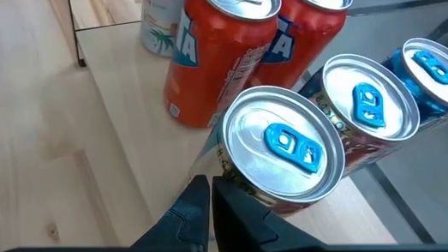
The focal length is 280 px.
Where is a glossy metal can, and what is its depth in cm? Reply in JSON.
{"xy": [359, 93], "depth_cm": 13.2}
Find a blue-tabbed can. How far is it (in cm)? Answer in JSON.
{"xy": [424, 63], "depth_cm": 15.6}
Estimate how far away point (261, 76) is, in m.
0.24
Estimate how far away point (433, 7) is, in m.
2.43
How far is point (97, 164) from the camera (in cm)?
27.3
